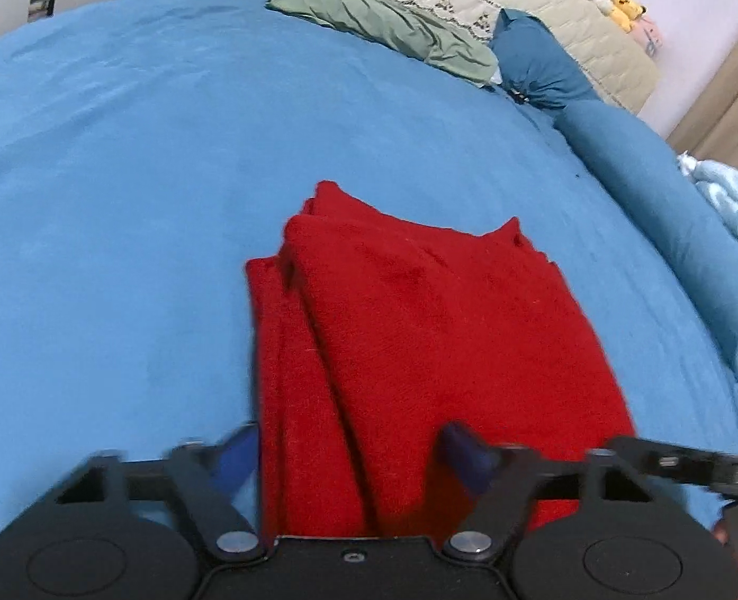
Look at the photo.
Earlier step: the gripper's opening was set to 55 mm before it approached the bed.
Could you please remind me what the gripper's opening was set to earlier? The gripper's opening was set to 55 mm.
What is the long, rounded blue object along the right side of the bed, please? A bolster or long cushion.
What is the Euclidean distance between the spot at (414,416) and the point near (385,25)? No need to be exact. 99 cm
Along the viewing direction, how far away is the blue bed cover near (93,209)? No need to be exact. 16 cm
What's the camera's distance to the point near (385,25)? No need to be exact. 81 cm
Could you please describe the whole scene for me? The view looks across a bed in a room, with a folded piece of fabric lying in front of a black gripper. Pillows or other soft items sit near a padded, cream-coloured headboard at the far end. Part of a curtain and a pale wall can be seen at the upper right.
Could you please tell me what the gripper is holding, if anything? It does not appear to be holding anything.
